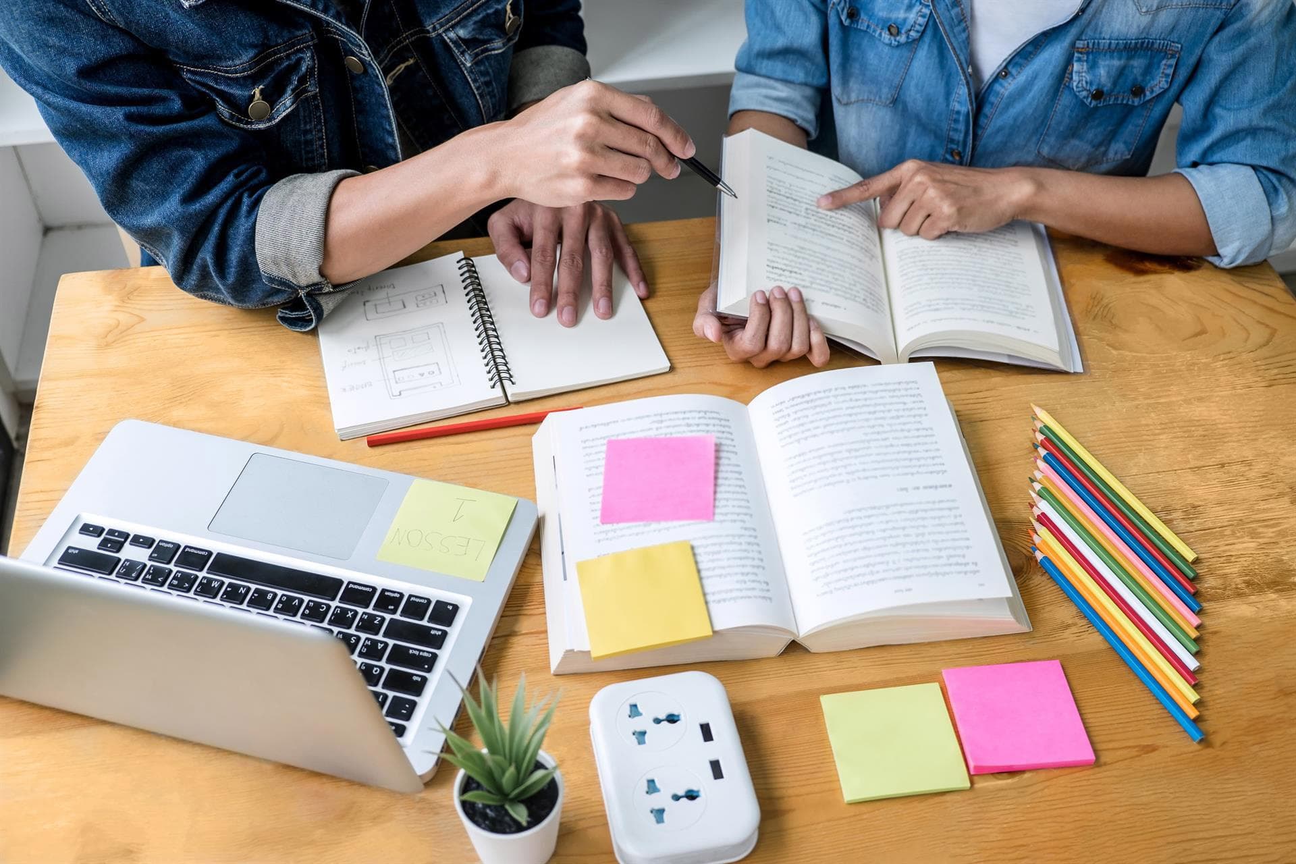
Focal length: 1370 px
<question>the open book on desk @ [792, 518] vs the laptop keyboard, which is bigger irl</question>
<answer>open book on desk</answer>
<question>What depth does the camera see the colored pencil @ [462, 426] at in cm?</question>
<answer>100.4</answer>
<question>Figure out the length of the spiral notebook. Report lengths in cm.</question>
<answer>25.6</answer>
